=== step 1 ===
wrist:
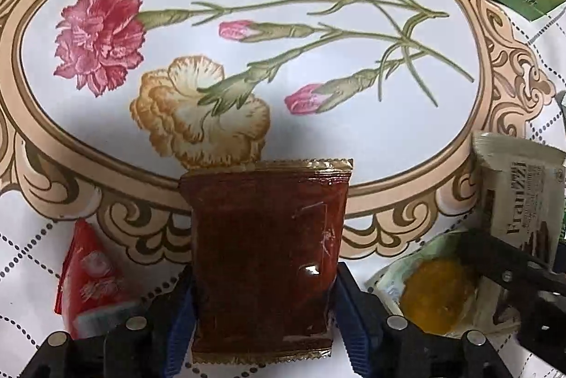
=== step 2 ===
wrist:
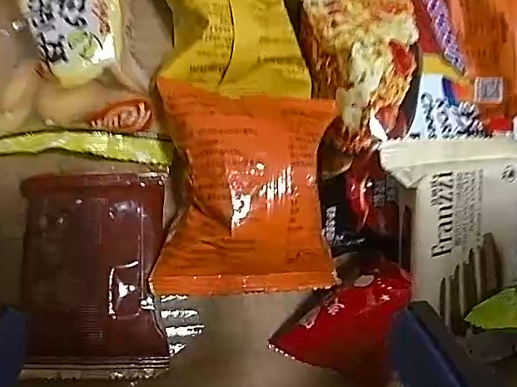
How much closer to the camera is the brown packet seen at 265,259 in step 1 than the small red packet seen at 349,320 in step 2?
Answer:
0.10 meters.
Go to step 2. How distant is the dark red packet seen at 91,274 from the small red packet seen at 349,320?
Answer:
0.11 meters.
